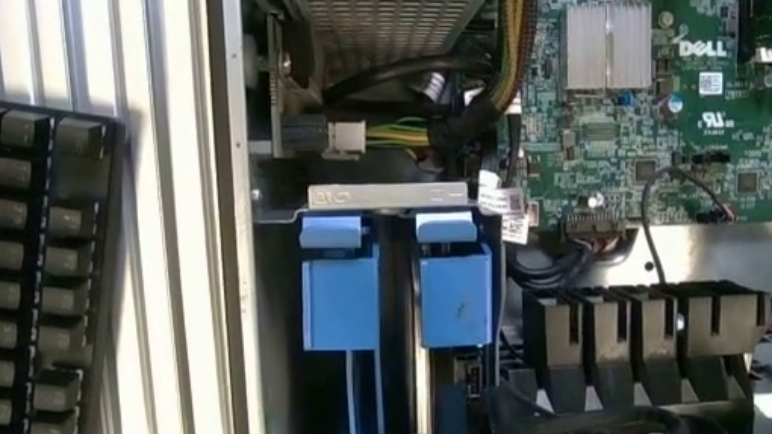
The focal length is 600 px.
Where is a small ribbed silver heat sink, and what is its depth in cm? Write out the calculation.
Pixel: (607, 44)
Edge pixels: (565, 44), (650, 44)
Size in the image = 650 - 565 = 85 px
Real size ≈ 4.4 cm
Depth = focal length × real size / size in the image = 600 × 4.4 / 85 = 31.1 cm
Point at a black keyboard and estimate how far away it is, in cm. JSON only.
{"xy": [20, 336], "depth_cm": 28.4}
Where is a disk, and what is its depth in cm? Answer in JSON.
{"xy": [454, 289], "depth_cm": 17.1}
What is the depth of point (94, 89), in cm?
30.8
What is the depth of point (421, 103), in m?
0.302
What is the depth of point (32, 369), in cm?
29.1
